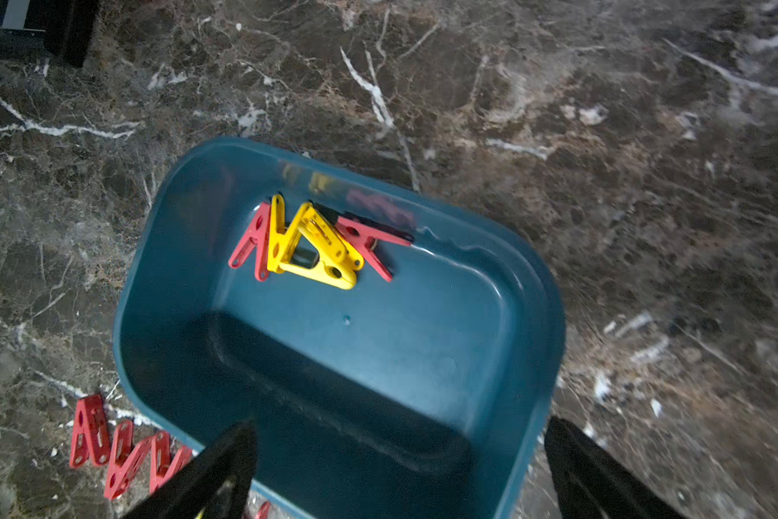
x, y, z in cm of the red clothespin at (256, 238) relative to the camera (x right, y up, z forward)?
(-11.0, 2.0, 22.7)
The red peg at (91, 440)'s position minus the fingertip position, in camera axes x right, y up, z forward, units of cm: what is it?
(-26.2, -8.8, 15.3)
